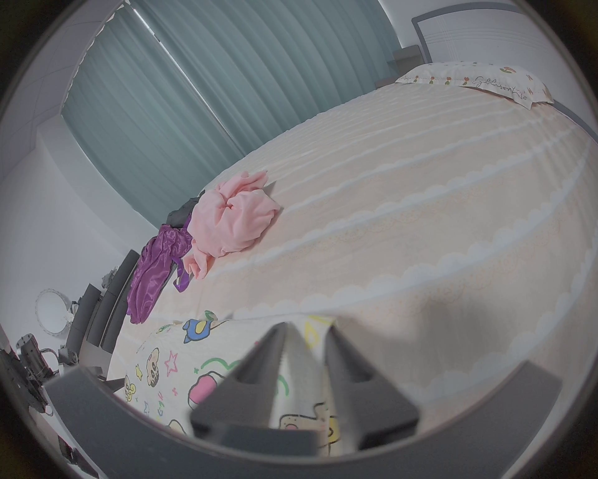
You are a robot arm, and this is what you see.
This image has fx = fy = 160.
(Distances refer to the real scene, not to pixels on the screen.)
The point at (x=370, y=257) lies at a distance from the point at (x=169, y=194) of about 2.163 metres.
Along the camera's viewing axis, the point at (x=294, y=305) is 0.140 metres out.
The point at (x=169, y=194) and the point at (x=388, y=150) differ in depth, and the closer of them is the point at (x=388, y=150).
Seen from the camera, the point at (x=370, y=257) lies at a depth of 0.132 metres.
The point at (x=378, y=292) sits 0.111 metres from the camera.
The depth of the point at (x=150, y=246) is 0.382 metres.
